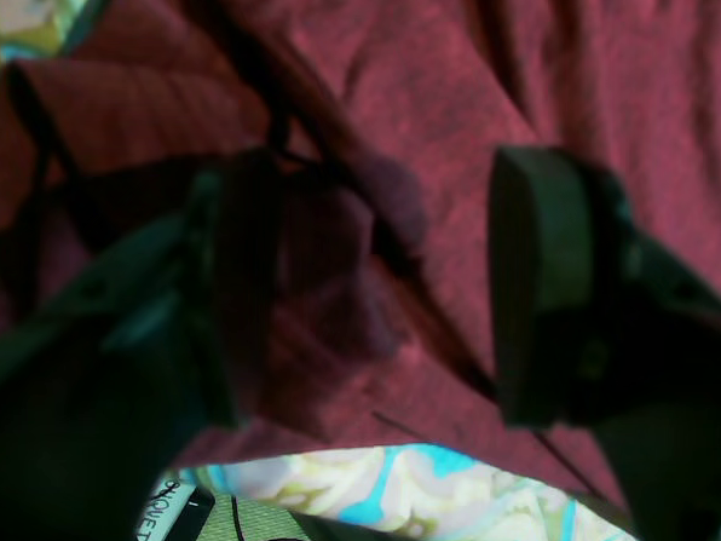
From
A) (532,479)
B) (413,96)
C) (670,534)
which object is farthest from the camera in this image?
(532,479)

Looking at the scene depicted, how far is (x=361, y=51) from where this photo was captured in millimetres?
149

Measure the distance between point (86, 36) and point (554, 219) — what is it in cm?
9.8

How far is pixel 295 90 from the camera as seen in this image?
14.5cm

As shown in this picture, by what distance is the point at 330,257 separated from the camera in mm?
158

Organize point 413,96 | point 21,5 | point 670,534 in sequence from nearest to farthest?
point 670,534
point 21,5
point 413,96

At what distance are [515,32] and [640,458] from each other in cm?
12.3

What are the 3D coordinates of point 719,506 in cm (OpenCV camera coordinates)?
(3.9, 2.6, 7.1)

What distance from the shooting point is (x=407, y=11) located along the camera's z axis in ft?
0.50

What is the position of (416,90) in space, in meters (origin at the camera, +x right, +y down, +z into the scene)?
(0.014, -0.044, 0.157)

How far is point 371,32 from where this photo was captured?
0.491 ft

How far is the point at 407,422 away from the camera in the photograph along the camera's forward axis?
173 mm

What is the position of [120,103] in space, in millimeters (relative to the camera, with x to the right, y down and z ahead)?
(-45, -32, 125)

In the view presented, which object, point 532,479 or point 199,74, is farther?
point 532,479

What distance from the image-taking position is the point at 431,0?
15.7 centimetres

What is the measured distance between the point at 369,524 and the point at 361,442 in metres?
0.03

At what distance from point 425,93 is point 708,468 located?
111 millimetres

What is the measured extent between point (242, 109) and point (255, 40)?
15 millimetres

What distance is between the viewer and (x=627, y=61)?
19.5 centimetres

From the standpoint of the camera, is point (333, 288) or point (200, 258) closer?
point (200, 258)

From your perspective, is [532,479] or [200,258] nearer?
[200,258]

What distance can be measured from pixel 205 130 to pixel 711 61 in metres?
0.18

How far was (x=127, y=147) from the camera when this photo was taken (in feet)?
0.41
